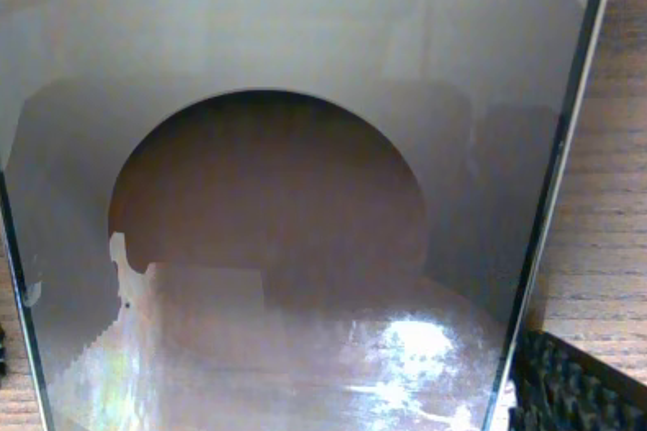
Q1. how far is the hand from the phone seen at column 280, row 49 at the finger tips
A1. approximately 2.2 in

